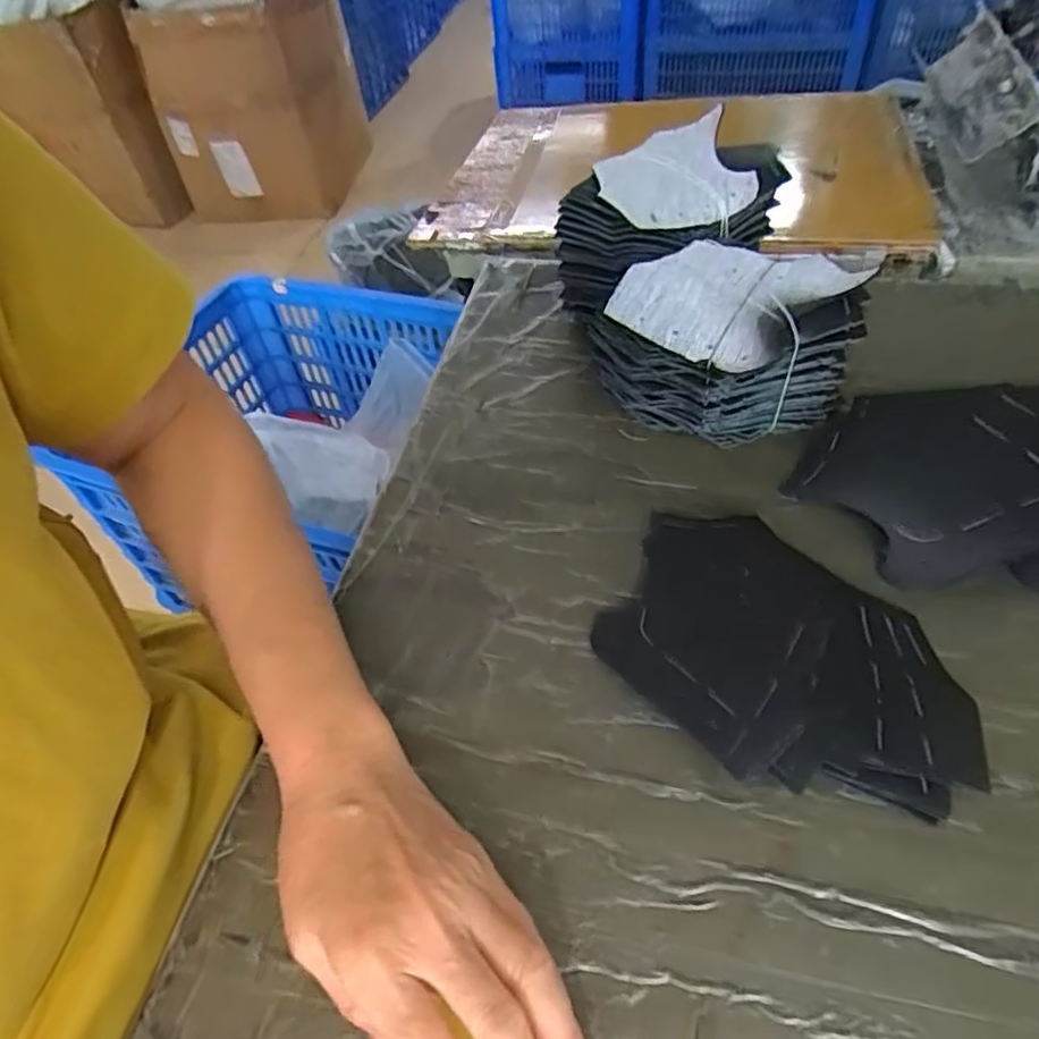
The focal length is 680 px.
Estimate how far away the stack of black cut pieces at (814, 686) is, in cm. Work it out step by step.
Endpoints: (641, 571), (989, 788)
True size: about 20.1 cm
Size in pixels = sqrt((989 - 641)^2 + (788 - 571)^2) = 410 px
Distance = focal length * true size / size in pixels = 680 * 20.1 / 410 = 33.3 cm
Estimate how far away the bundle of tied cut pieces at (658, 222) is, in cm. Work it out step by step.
Endpoints: (558, 272), (789, 172)
True size: about 18.5 cm
Size in pixels = sqrt((789 - 558)^2 + (272 - 172)^2) = 252 px
Distance = focal length * true size / size in pixels = 680 * 18.5 / 252 = 49.9 cm
